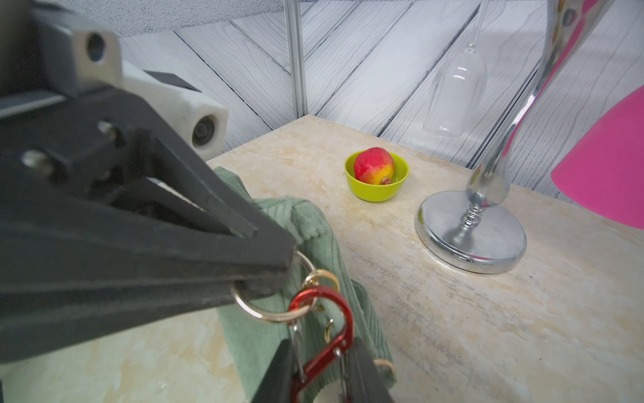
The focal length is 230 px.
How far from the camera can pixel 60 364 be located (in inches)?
9.36

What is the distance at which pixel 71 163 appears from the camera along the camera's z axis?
0.063 meters

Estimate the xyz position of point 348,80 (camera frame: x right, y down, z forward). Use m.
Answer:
(0.073, -0.305, 0.559)

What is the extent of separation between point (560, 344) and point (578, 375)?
0.086ft

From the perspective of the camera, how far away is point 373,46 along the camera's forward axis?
48.8 cm

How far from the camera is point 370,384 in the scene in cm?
6.7

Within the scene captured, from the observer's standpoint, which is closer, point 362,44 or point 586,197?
point 586,197

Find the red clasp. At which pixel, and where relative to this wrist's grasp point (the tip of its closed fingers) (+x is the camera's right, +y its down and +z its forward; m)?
[346,314], offset (0.010, -0.015, -0.010)

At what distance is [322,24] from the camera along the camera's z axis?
1.780 feet

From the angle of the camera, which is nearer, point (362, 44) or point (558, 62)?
point (558, 62)

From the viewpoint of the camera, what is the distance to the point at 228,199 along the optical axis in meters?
0.081

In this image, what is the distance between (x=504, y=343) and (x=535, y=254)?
5.83 inches

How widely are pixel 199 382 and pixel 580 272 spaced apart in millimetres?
471

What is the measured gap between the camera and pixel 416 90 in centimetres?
47.2

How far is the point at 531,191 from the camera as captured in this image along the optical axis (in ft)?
1.313

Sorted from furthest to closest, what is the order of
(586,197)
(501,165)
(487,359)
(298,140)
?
(298,140) > (501,165) > (487,359) > (586,197)

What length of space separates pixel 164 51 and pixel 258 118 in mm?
225

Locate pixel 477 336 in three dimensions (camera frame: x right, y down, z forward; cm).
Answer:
(17.3, 12.5, 24.5)
